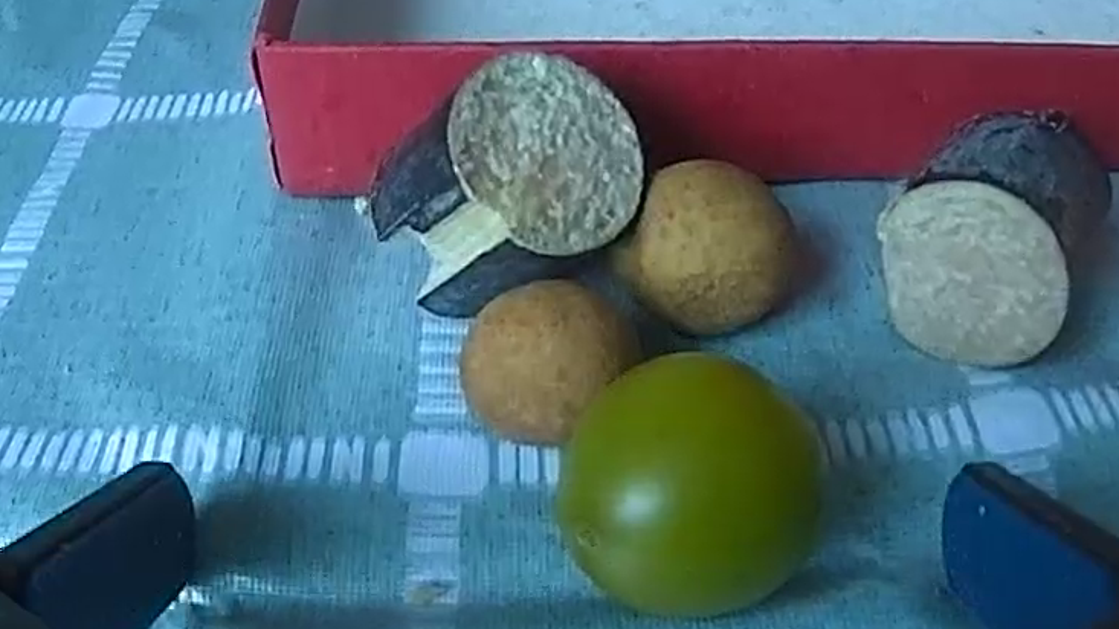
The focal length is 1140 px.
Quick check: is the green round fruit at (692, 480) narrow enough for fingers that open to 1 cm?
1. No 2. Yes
1

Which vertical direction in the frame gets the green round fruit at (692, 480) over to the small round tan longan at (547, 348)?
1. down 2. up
2

